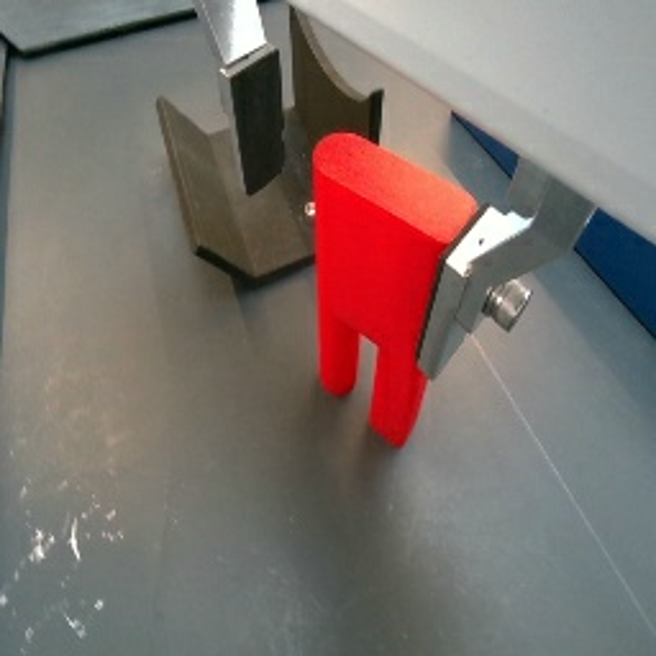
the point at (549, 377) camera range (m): 0.206
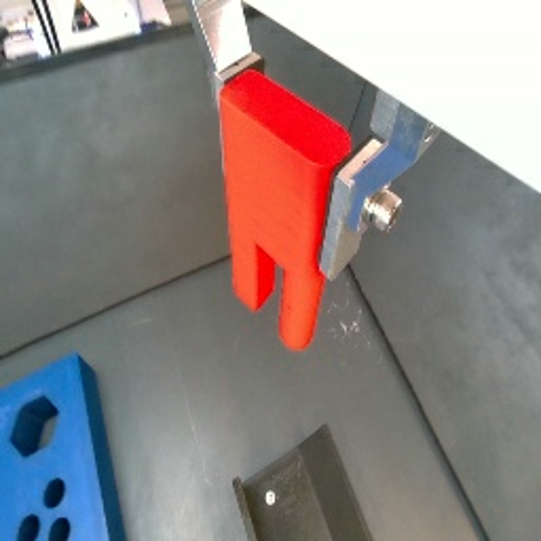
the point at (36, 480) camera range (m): 0.301
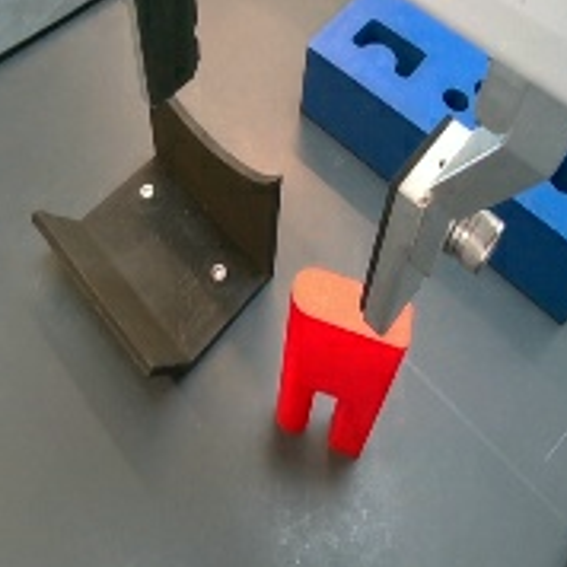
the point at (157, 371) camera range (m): 0.275
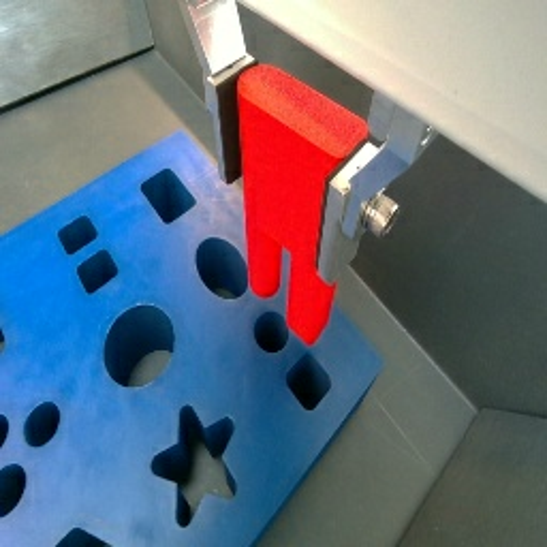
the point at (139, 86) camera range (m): 0.415
